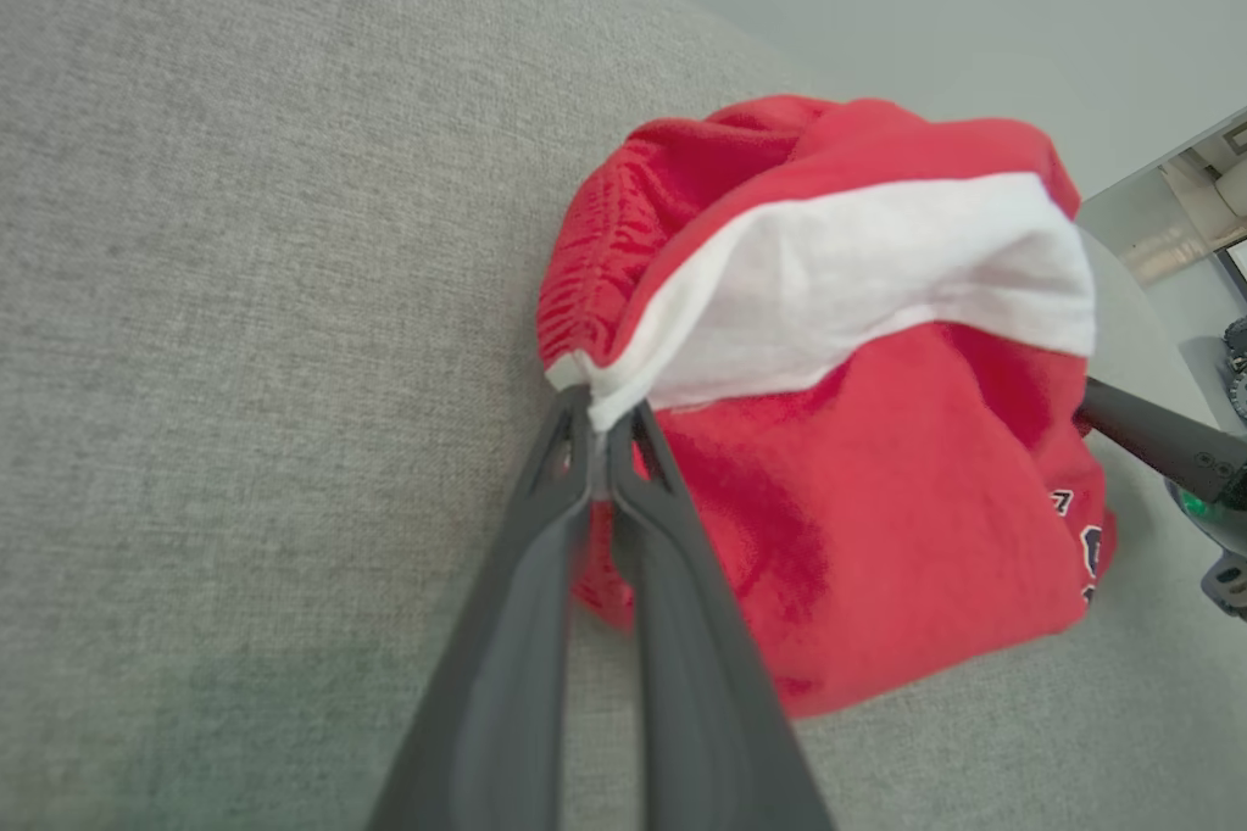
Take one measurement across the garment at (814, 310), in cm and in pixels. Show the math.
True size ≈ 12.4 cm
Opposite edges: (781, 97), (875, 694)
Size in pixels = sqrt((875 - 781)^2 + (694 - 97)^2) = 604 px
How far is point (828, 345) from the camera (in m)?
0.108
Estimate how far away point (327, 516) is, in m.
0.106
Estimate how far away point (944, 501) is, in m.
0.114
